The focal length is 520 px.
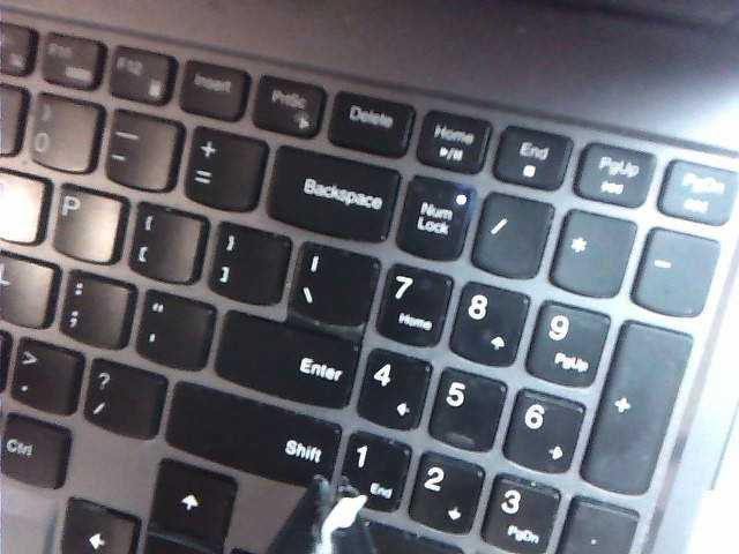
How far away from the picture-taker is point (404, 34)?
0.106m

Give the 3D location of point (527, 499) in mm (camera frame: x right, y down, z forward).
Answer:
(31, 46, 108)

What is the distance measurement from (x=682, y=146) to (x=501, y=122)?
34mm

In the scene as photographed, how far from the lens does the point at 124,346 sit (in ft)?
0.393

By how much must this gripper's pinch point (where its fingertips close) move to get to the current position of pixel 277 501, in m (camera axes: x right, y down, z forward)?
(-0.013, 0.013, 0.021)

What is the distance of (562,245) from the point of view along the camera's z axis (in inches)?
4.07

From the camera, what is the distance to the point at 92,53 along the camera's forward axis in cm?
11.5

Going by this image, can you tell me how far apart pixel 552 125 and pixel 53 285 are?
0.114 metres

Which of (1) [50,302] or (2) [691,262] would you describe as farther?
(1) [50,302]

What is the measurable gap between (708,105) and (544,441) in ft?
0.236

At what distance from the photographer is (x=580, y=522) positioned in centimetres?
10.7

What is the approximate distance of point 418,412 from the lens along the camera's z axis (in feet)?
0.363

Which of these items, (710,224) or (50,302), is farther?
(50,302)

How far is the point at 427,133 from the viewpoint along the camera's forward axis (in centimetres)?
10.6

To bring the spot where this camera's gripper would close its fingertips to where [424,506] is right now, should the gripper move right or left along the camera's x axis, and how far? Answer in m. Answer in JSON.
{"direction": "right", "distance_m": 0.019}

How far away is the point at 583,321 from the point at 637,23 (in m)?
0.057

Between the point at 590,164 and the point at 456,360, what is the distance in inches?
1.84

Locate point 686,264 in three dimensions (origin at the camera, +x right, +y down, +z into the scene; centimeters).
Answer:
(5.9, -0.2, 10.1)

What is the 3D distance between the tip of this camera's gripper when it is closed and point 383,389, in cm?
2.3

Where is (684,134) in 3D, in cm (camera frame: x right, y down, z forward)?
(5.8, -2.7, 10.0)

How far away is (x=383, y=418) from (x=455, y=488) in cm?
2.1

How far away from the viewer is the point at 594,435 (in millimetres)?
105

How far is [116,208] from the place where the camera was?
11.7cm
